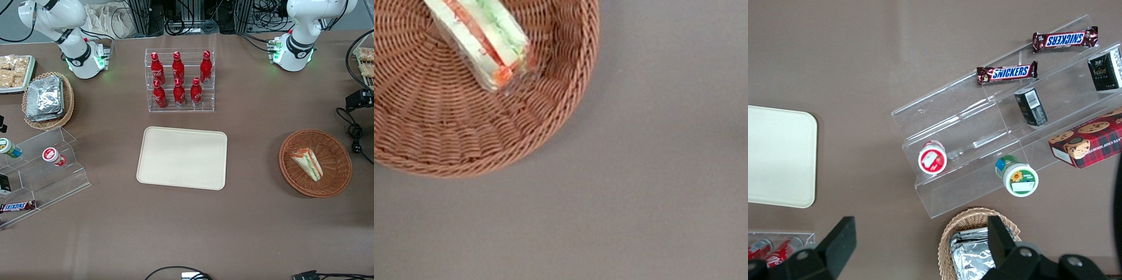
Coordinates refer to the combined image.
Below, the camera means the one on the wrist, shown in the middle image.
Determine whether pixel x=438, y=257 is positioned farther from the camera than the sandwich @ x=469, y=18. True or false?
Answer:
True
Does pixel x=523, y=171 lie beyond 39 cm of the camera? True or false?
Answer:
True
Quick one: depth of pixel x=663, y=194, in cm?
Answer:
Pixel x=663, y=194 sits about 64.5 cm away.
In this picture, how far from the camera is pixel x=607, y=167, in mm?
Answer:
The camera is 626 mm from pixel x=607, y=167.
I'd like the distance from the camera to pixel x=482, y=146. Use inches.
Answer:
It's 22.1 in away.
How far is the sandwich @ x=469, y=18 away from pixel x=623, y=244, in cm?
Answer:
Roughly 33.5 cm in a straight line.
